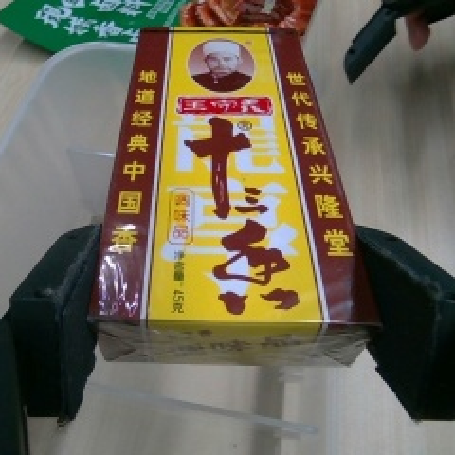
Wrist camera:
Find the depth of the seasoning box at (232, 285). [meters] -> Looks like 0.076 meters.
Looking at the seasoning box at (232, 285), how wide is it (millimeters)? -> That'd be about 51 millimeters.
